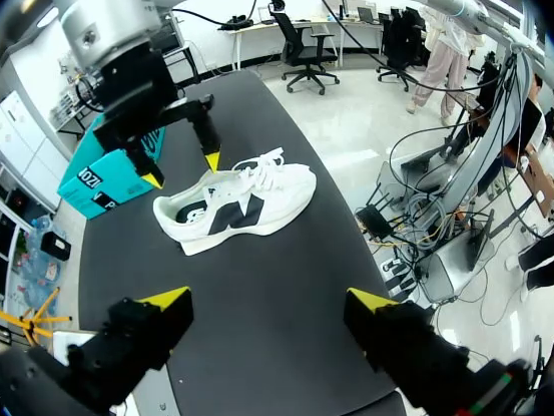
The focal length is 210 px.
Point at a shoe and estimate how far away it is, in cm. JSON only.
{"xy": [255, 197], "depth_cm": 34.3}
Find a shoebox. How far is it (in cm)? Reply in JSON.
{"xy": [99, 179], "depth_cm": 39.8}
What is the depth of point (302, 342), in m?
0.283
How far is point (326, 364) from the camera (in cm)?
25.8
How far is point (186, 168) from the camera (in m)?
0.509
